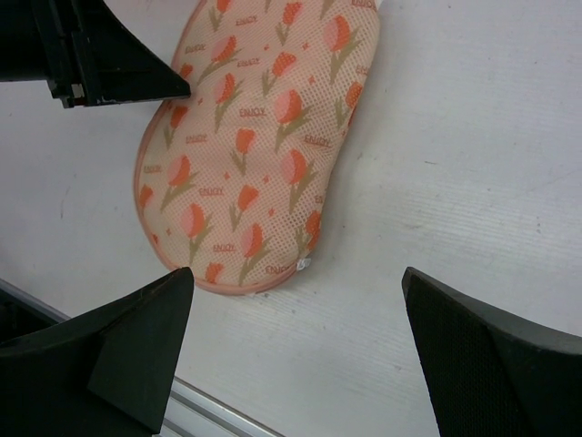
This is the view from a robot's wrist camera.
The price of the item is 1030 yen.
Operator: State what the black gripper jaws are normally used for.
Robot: Grasping and holding objects
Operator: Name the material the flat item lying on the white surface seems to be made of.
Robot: Textured fabric
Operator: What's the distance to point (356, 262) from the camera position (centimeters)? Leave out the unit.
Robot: 32.0
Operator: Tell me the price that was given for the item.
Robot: The price given is 1030 yen.
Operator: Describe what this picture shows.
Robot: A pink cloth item patterned with tulips and the word "ENJOY" lies on a white surface, with black gripper parts visible at the edges.
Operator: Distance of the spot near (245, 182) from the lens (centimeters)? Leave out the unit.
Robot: 31.5
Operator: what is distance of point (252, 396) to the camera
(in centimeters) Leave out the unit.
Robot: 34.0
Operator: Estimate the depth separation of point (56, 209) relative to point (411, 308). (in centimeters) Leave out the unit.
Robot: 34.0
